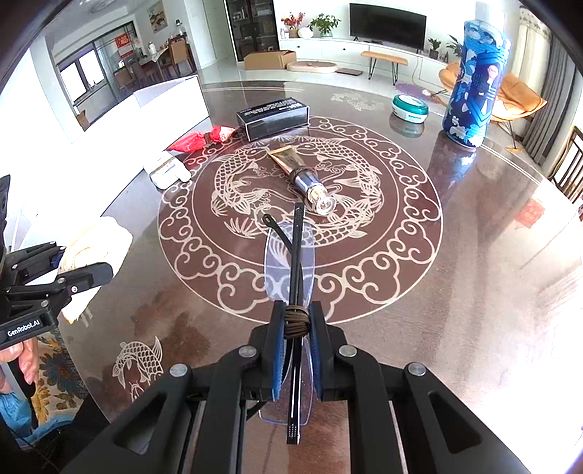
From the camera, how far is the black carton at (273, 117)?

11.4in

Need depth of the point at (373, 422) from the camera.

1.7in

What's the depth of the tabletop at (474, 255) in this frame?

7.4in

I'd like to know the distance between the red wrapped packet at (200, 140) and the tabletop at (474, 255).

16.1in

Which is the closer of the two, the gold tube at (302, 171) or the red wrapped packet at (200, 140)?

The gold tube

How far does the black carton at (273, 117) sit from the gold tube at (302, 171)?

5.3in

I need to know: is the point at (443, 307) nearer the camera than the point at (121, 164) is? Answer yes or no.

Yes

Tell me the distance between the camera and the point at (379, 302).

6.9in

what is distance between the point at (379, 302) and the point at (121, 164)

16.5in

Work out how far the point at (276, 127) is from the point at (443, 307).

12.7in

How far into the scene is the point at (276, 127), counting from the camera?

12.0in

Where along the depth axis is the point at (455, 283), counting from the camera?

6.9in

